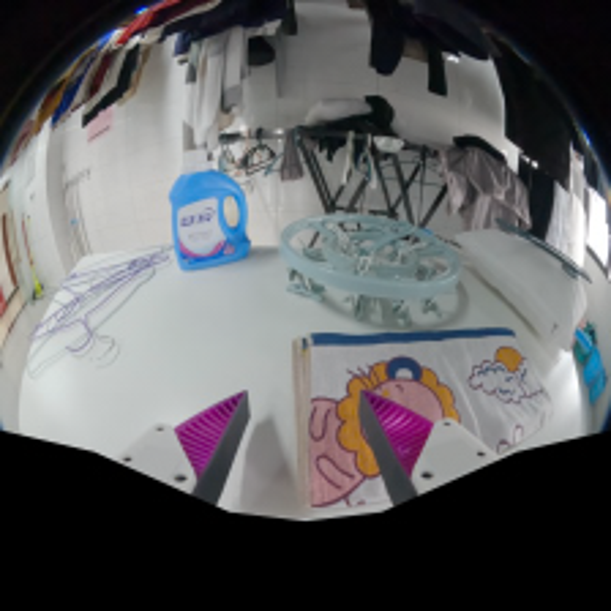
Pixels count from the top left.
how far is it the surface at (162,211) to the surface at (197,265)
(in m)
The 3D distance between the surface at (162,211) and the surface at (197,265) comes to 1.480 m.
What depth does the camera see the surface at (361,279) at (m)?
The distance from the camera to the surface at (361,279) is 0.275 m.
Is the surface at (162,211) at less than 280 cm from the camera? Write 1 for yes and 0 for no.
1
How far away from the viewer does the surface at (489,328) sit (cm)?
Seen from the camera, the surface at (489,328) lies at a depth of 28.7 cm.
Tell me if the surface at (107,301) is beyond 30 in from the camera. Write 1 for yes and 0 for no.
0
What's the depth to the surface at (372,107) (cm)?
Along the camera's viewing axis, the surface at (372,107) is 81.6 cm out.
